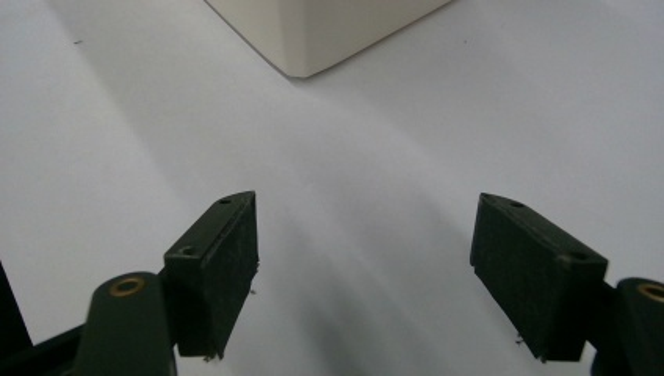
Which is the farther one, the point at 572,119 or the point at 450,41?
the point at 450,41

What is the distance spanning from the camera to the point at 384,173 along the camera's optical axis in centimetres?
16.5

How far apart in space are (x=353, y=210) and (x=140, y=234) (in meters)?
0.093

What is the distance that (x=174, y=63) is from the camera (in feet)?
0.633

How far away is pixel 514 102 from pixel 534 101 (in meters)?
0.013

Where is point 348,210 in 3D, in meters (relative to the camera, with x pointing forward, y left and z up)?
(0.155, -0.008, -0.010)

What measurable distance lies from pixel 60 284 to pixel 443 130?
18.7 centimetres

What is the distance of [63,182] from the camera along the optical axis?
157mm

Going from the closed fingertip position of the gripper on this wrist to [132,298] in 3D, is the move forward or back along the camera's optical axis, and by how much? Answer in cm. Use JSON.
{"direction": "back", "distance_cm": 5.2}

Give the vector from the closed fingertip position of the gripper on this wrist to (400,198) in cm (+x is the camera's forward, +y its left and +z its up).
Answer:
(4.6, -2.3, 0.2)

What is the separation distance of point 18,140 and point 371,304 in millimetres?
187

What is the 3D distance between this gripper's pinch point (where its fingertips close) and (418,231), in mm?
51

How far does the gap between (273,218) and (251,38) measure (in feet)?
0.346

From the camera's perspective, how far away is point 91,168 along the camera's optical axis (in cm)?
16.0

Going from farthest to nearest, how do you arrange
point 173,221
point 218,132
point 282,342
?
point 218,132 > point 173,221 > point 282,342

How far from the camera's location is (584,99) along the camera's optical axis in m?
0.195

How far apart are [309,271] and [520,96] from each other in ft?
0.511

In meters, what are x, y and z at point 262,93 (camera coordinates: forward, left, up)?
(0.185, 0.038, 0.051)

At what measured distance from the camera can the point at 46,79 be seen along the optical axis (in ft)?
0.605

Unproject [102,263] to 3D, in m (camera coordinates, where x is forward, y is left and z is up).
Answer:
(0.140, 0.095, -0.032)

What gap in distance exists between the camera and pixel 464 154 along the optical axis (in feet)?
0.567

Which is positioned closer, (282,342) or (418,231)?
(282,342)

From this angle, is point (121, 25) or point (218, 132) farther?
point (121, 25)

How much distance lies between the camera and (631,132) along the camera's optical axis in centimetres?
18.5

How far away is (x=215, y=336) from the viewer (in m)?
0.071

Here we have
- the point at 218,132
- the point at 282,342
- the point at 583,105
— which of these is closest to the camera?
the point at 282,342

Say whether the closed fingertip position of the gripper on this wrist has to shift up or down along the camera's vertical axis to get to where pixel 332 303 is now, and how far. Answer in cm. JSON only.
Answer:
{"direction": "down", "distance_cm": 3.9}
